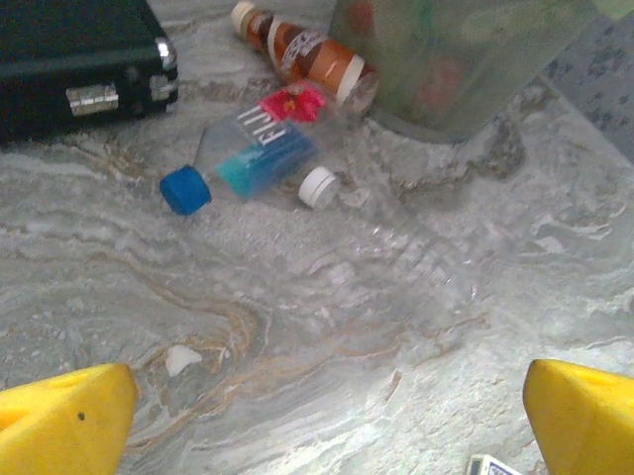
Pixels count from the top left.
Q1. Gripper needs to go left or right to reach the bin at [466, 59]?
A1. right

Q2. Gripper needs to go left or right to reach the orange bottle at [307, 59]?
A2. left

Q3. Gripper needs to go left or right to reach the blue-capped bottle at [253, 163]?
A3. left

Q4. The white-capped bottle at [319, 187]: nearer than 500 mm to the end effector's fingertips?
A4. yes

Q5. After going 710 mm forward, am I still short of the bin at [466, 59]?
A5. no

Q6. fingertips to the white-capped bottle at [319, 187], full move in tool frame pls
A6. left 6 mm, then down 25 mm, then forward 227 mm

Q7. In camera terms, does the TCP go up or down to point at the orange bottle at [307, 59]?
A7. up

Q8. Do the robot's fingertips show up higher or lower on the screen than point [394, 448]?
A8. higher

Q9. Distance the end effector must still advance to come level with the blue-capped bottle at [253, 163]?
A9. 212 mm

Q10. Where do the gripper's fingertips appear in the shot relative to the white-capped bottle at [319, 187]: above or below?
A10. below

